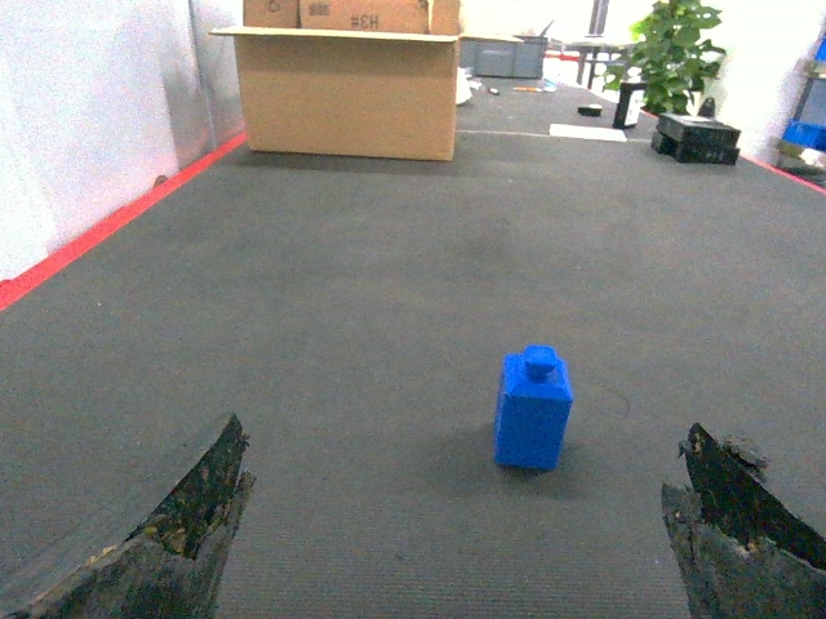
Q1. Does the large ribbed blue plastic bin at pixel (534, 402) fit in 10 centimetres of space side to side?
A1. yes

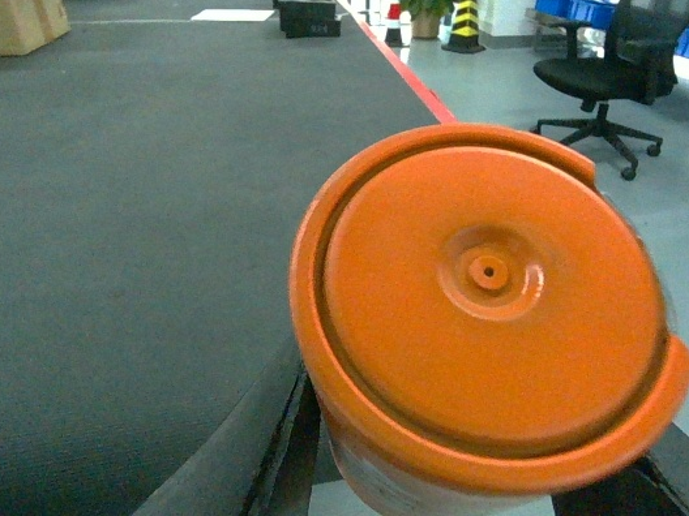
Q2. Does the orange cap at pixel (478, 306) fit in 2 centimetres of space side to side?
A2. no

